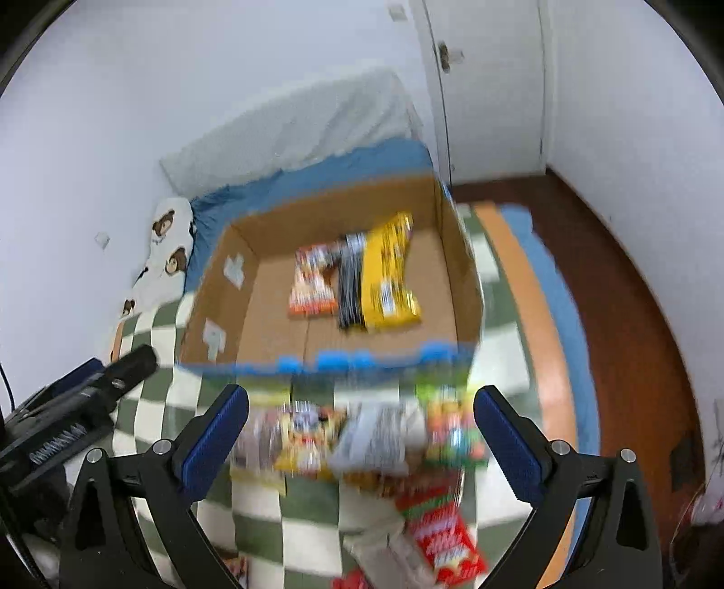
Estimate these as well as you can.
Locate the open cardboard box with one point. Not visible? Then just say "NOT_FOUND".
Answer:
(217,290)
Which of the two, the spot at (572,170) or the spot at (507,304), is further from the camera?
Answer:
the spot at (572,170)
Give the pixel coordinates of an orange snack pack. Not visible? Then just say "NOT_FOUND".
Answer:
(312,281)
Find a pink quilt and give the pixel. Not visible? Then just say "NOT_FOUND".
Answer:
NOT_FOUND
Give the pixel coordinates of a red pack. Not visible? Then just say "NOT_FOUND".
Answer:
(446,539)
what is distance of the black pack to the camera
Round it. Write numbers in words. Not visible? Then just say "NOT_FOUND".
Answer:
thirty-six centimetres
